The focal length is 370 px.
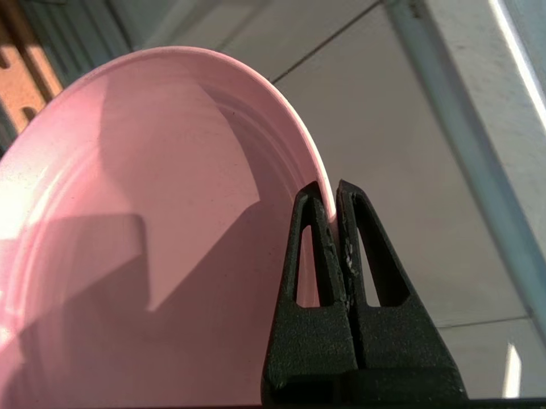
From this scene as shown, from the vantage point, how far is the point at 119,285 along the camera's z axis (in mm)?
201

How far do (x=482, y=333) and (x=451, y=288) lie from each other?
59 millimetres

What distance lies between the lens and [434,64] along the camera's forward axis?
0.307 metres

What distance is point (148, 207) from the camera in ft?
0.657

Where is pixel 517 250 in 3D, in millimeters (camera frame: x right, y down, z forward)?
(229, 43, 325)

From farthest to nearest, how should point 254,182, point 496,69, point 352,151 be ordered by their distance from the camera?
1. point 352,151
2. point 496,69
3. point 254,182

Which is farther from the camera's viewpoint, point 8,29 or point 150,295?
point 8,29

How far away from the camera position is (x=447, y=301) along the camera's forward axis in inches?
14.96

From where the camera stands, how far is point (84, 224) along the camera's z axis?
0.684 ft

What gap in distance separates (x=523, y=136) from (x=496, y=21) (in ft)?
0.295

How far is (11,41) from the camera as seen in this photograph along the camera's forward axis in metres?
0.314

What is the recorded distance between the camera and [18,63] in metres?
0.310

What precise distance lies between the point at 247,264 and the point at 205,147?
0.199 feet

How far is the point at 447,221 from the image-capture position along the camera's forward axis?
0.352 m

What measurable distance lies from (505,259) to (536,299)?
48 millimetres

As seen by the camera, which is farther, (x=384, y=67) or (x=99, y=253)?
(x=384, y=67)

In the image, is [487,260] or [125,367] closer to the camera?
[125,367]

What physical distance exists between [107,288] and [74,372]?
0.139 ft

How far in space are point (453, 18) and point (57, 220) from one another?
0.994 ft

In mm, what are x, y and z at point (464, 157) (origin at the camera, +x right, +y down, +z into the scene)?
(174, -43, 322)

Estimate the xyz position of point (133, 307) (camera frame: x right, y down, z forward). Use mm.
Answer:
(-71, 53, 197)

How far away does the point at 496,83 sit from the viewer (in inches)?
10.78

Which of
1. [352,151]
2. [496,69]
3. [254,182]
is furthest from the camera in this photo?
[352,151]
